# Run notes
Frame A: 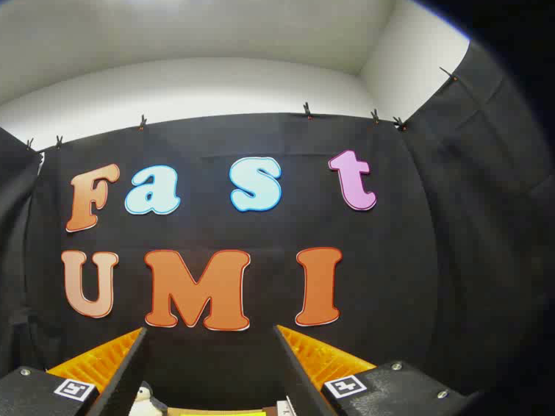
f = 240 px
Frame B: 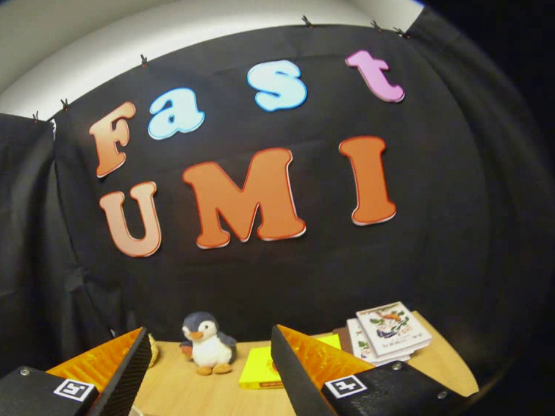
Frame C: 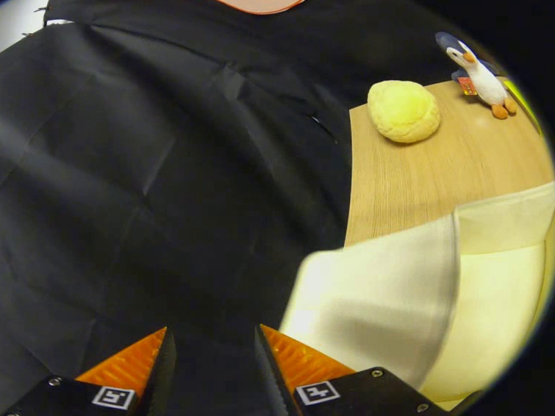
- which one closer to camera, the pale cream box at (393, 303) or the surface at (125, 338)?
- The pale cream box at (393, 303).
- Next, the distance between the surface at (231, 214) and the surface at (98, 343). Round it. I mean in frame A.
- Approx. 0.78 m.
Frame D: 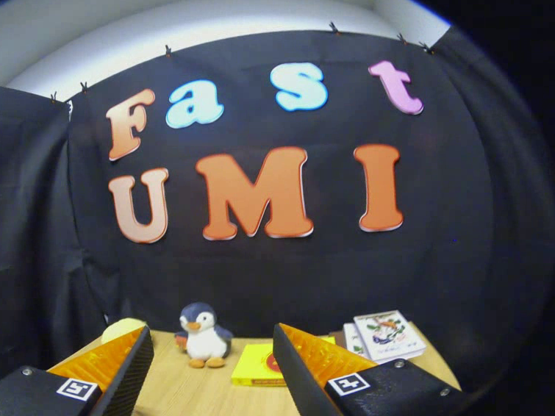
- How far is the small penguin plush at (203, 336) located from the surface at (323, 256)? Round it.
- Approx. 0.44 m.
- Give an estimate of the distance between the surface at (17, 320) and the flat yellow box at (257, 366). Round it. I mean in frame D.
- Approx. 1.01 m.
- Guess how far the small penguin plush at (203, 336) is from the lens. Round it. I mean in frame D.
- Approx. 0.54 m.
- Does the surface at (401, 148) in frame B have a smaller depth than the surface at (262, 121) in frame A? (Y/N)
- Y.
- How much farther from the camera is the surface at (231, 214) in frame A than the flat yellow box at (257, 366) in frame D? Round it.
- 0.32 m.
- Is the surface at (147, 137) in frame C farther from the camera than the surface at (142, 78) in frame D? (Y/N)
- N.
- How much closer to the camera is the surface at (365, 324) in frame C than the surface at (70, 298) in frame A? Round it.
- 0.26 m.
